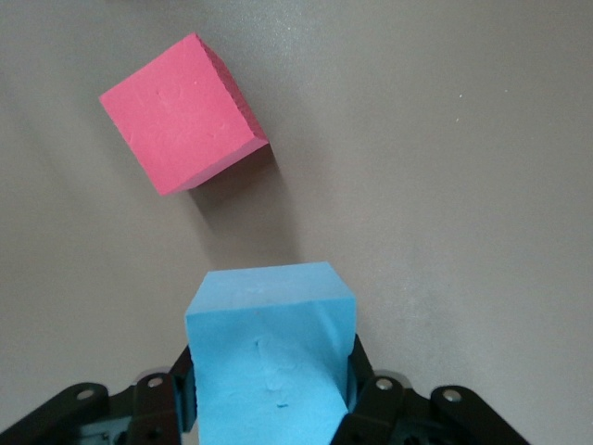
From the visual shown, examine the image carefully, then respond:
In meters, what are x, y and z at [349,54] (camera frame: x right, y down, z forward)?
(0.033, -0.112, 0.232)

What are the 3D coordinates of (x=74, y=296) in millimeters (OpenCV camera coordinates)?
(-172, 53, 273)

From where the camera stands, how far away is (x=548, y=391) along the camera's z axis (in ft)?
0.888

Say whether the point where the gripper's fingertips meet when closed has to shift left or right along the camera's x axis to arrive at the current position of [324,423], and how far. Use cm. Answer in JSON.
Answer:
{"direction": "right", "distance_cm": 2.0}

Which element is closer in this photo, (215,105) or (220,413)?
(220,413)

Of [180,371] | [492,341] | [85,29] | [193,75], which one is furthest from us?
[492,341]

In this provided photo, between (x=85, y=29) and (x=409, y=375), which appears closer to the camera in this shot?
(x=85, y=29)

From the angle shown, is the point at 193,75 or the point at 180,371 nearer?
the point at 180,371

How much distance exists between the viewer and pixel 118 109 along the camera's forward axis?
0.187 metres

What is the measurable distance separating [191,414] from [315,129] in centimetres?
18.2

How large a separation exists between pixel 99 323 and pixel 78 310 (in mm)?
19

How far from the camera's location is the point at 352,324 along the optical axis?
0.425 feet

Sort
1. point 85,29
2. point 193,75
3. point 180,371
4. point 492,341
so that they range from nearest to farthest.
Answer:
point 180,371 → point 193,75 → point 85,29 → point 492,341

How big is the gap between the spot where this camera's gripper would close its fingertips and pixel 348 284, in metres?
0.109

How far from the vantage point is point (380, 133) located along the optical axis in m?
0.240

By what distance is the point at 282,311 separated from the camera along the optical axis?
4.89 inches

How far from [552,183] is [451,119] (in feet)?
0.270

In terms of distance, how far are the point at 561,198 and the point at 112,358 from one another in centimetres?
35.1

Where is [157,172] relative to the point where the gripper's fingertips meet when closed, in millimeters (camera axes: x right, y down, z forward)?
(-66, -91, 28)

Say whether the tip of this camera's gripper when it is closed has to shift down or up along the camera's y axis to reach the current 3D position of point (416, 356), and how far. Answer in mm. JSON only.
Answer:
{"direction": "down", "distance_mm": 36}

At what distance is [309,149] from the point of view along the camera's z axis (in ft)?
0.800

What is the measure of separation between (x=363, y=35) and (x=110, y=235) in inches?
8.82

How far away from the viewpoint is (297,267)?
18.8 cm

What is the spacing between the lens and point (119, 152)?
0.822 ft

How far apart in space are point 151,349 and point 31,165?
16.1 centimetres

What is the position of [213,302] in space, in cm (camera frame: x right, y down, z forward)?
(-3.1, 2.8, 13.0)

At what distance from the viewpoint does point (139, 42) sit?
236 millimetres
